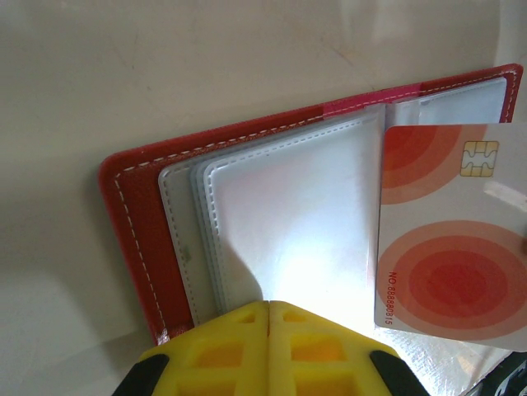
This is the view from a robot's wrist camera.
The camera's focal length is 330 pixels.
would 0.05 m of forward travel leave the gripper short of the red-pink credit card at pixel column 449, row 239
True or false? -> False
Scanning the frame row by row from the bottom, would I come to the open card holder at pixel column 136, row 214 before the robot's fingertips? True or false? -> False.
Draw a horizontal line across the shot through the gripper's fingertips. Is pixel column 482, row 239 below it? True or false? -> False.
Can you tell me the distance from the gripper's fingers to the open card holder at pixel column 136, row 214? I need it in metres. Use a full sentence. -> The separation between the fingertips and the open card holder at pixel column 136, row 214 measures 0.048 m.
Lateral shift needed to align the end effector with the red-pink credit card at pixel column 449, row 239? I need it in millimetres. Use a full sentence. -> For the fingers to line up with the red-pink credit card at pixel column 449, row 239, the hand should shift 58 mm to the right.
